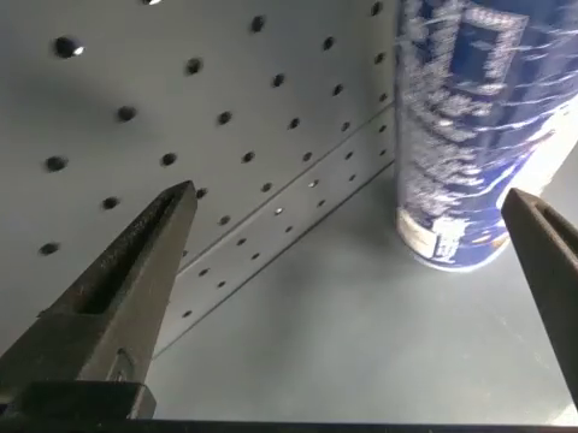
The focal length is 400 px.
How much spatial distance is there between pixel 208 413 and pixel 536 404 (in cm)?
16.6

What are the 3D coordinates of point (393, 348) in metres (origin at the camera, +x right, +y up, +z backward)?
(0.056, -0.071, -0.208)

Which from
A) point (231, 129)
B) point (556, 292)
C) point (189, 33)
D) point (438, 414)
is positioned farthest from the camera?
point (438, 414)

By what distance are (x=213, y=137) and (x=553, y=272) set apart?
11.5 cm

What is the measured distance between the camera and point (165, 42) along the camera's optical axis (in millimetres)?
112

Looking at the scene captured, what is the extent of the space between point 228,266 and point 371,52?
0.127m

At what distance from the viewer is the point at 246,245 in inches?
8.31

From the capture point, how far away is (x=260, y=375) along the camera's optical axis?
0.708 feet

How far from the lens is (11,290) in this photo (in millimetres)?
138

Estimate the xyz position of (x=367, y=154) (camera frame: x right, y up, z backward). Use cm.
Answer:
(4.6, 3.6, -22.5)

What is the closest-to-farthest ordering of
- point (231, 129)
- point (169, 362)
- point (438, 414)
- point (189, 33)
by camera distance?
point (189, 33), point (231, 129), point (438, 414), point (169, 362)

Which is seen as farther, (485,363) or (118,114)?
(485,363)

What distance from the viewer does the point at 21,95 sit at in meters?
0.100

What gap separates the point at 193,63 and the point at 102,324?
3.14 inches

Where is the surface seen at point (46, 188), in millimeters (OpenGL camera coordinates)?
(-71, 8, -121)

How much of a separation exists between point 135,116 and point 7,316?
8.8 cm

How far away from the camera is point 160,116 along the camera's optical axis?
0.127m

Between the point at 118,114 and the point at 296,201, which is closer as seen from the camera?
the point at 118,114

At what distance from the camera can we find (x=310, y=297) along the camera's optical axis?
229 millimetres

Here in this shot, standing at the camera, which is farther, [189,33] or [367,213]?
[367,213]

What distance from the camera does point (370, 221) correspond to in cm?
24.0

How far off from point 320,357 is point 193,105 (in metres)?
0.149

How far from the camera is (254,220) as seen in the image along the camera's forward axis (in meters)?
0.199
